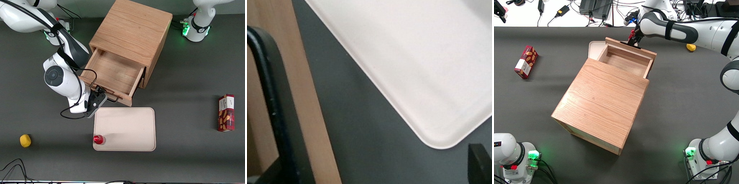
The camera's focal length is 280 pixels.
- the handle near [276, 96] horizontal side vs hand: Left.
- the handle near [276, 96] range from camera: 0.118 m.
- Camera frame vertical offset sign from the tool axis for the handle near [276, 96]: Up.
